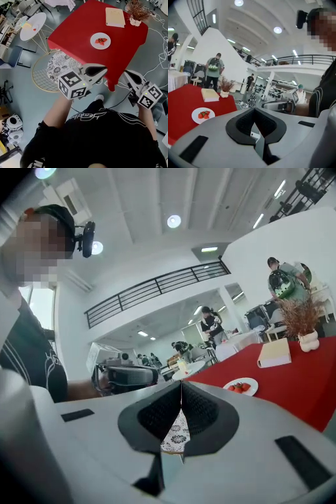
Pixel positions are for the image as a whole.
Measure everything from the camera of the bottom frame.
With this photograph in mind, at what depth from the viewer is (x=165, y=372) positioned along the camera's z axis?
295.7cm

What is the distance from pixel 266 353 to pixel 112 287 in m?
4.62

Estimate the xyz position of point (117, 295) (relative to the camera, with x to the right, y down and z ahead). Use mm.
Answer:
(-1915, -1470, 3392)

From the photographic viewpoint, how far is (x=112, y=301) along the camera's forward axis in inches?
133.69

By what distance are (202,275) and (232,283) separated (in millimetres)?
1232

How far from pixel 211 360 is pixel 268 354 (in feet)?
6.75

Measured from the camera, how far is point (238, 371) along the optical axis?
44.7 centimetres

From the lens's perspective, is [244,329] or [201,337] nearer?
[244,329]

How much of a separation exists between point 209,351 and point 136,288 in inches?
127.34

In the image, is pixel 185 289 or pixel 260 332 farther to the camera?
pixel 185 289

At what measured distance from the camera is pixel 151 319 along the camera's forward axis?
4.17 m

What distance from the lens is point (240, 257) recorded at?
2.31m

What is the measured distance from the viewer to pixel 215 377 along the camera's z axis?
0.54m

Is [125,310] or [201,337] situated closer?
[125,310]

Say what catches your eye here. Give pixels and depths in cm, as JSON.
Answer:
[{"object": "plate", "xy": [253, 384], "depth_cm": 27.3}]

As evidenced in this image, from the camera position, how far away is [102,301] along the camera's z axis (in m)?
3.41

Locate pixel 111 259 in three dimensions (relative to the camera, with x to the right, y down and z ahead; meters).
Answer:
(-2.611, -3.301, 3.475)

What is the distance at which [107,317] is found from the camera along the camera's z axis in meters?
3.33
